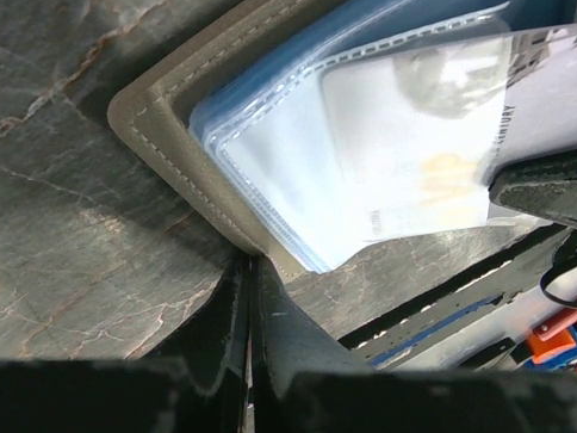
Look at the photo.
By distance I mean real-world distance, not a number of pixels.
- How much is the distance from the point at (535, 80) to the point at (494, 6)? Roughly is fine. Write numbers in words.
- Sixteen millimetres
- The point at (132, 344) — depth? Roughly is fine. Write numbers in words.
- One hundred fifty-seven millimetres
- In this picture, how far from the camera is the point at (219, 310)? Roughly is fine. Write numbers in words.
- Ninety-eight millimetres
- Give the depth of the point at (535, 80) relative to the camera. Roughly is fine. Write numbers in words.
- Eighty-eight millimetres
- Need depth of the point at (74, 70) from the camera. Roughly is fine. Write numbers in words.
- Seventy-three millimetres
